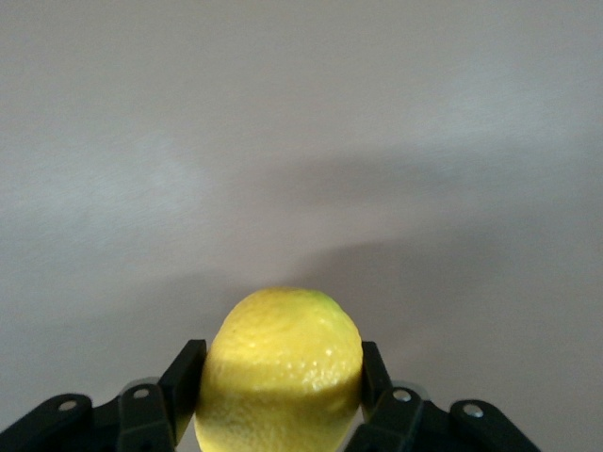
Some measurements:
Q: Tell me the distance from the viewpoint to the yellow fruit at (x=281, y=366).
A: About 123mm
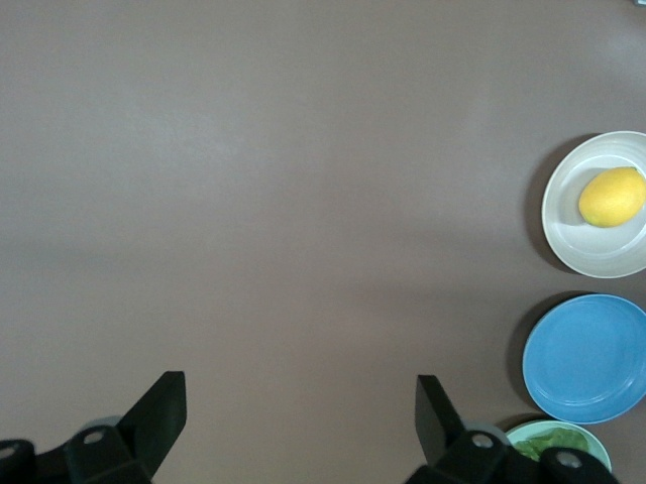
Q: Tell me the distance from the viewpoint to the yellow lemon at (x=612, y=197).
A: About 474mm
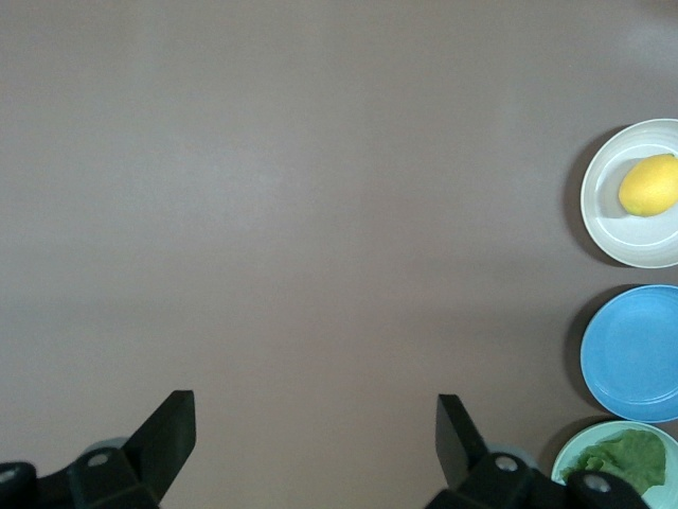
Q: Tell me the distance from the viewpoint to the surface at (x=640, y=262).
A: About 558mm
